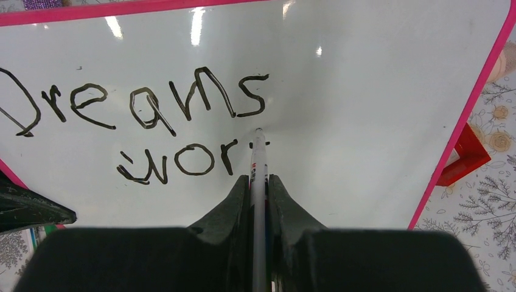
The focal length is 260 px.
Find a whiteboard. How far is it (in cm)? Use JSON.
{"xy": [368, 64], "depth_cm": 16.1}
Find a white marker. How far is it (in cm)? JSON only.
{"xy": [258, 158], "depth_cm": 15.4}
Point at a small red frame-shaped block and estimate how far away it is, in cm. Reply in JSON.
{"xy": [473, 157], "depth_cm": 32.1}
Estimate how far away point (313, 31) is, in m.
0.147
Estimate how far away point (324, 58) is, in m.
0.157
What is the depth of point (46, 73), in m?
0.156
